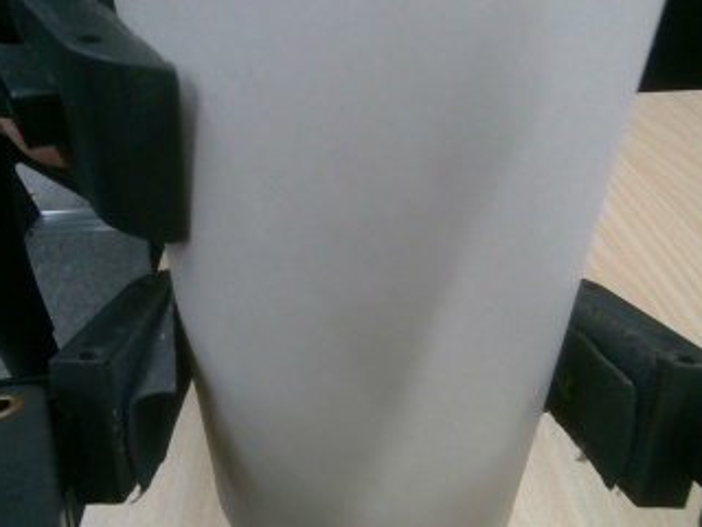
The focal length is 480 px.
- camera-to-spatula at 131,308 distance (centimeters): can't see any spatula
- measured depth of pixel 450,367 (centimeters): 6.3
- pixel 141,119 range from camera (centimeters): 5.9
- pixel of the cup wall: 387,251
